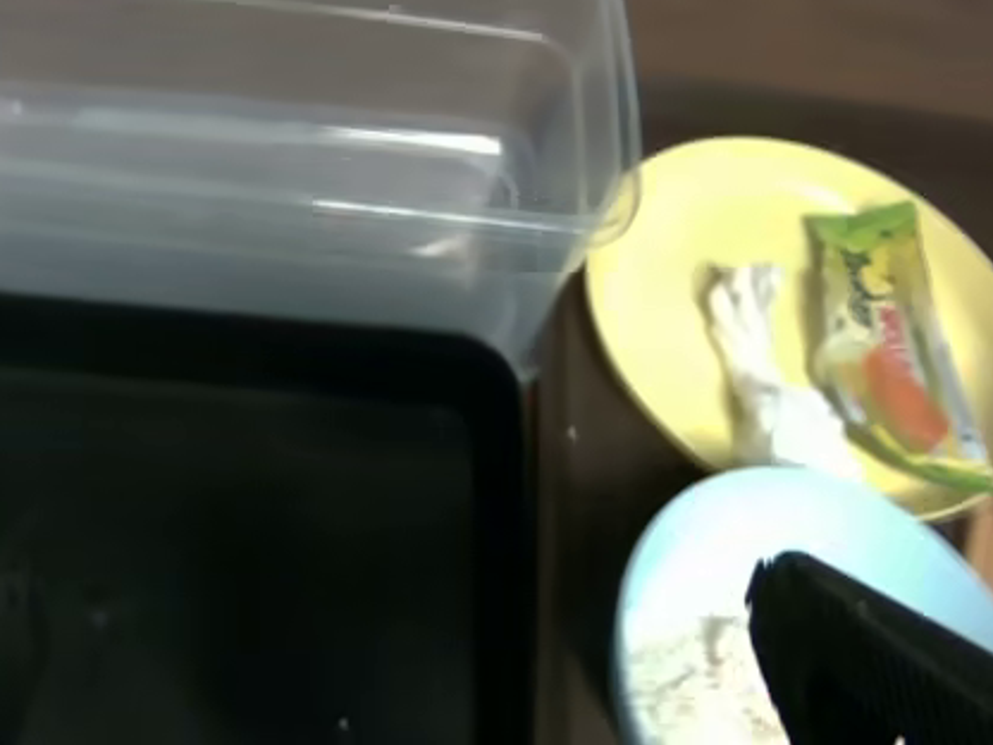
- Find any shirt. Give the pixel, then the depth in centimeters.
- shirt not visible
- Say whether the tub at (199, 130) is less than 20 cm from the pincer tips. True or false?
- false
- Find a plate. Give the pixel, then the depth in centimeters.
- (674, 299), 33 cm
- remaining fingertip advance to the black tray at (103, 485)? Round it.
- 15 cm
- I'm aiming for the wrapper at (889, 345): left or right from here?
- right
